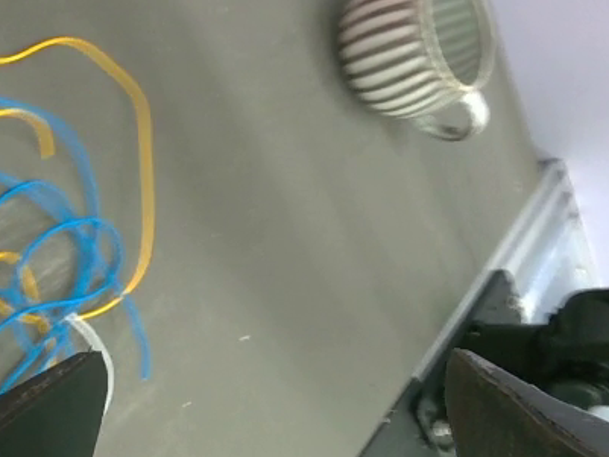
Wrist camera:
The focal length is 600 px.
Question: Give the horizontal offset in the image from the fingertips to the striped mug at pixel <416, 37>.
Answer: 9.1 cm right

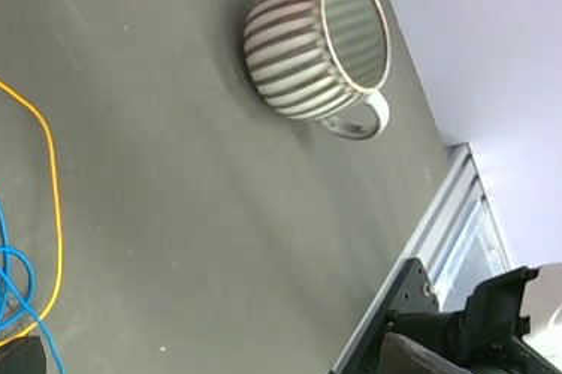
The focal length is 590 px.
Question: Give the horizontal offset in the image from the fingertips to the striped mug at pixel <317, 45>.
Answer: 7.0 cm right

